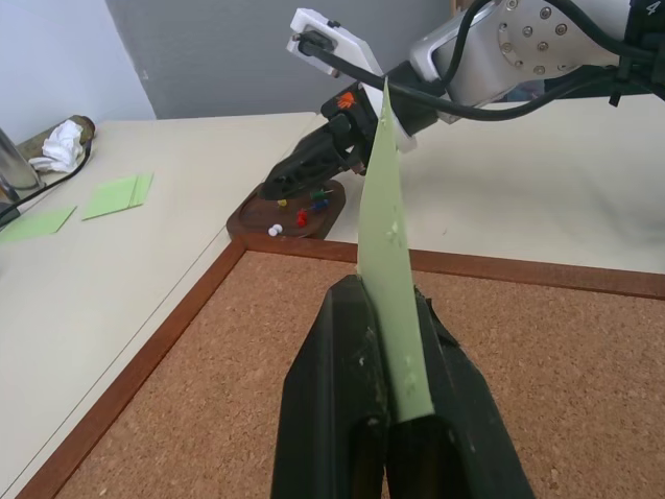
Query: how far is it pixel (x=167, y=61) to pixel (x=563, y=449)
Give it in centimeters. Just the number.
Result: 88.5
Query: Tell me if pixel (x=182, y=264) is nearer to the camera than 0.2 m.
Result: Nope.
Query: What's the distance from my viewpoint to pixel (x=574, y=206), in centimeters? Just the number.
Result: 30.9
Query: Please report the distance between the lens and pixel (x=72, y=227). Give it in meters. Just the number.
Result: 0.440
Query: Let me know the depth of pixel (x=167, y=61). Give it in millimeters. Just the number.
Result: 800
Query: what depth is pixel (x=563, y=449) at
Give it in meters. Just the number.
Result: 0.164
